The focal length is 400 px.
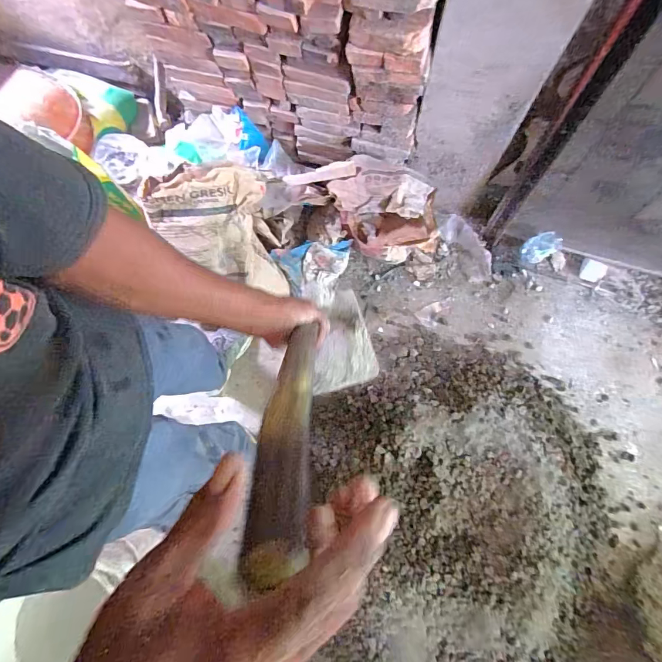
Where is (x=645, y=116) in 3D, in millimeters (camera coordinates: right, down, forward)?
(745, -508, 852)

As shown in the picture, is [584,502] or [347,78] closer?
[347,78]

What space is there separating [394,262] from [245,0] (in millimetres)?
829

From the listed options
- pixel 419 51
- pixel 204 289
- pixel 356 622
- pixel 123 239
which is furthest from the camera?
pixel 356 622

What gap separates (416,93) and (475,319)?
0.74m

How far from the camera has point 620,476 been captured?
1.20 metres

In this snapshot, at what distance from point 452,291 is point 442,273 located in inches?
2.93

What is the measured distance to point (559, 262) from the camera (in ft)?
4.36

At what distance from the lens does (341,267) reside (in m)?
1.29

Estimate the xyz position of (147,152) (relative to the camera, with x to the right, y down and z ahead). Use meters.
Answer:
(-0.584, -0.577, 1.279)

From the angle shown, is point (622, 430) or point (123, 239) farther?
point (622, 430)

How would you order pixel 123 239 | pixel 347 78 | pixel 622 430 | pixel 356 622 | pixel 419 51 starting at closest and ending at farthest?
1. pixel 123 239
2. pixel 419 51
3. pixel 347 78
4. pixel 356 622
5. pixel 622 430

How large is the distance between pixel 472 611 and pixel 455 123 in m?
1.30

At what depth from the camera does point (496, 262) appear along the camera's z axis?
1352 mm

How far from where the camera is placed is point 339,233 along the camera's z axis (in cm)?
124.2

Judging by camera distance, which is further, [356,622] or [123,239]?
[356,622]

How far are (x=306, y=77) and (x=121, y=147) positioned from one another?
2.207ft

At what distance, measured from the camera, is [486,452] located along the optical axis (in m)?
1.15

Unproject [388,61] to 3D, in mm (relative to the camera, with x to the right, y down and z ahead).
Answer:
(125, -583, 809)

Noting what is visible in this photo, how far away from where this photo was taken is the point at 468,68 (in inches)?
32.96

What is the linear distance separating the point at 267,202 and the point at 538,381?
1050 millimetres

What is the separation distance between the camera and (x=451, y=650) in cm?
106.7

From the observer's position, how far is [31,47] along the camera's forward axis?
4.447 ft
